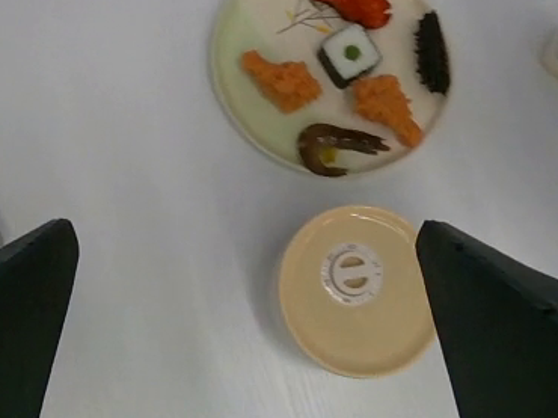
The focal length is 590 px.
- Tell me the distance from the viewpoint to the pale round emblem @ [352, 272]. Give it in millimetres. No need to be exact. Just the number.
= 395
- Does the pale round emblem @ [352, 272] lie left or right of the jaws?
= right
